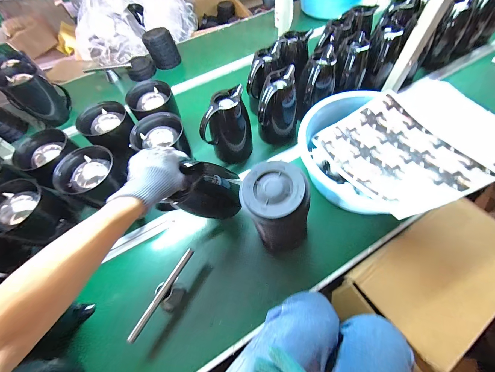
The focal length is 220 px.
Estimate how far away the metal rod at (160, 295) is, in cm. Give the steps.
Edges: (191, 249), (129, 343)
Real size ≈ 24.2 cm
Size in pixels = √((191 − 129)² + (343 − 249)²) = 113 px
Depth = focal length × real size ÷ size in pixels = 220 × 24.2 ÷ 113 = 47.1 cm
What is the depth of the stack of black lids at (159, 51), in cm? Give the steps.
Edges: (151, 29), (173, 68)
Real size ≈ 20.3 cm
Size in pixels = √((173 − 151)² + (68 − 29)²) = 45 px
Depth = focal length × real size ÷ size in pixels = 220 × 20.3 ÷ 45 = 99.2 cm
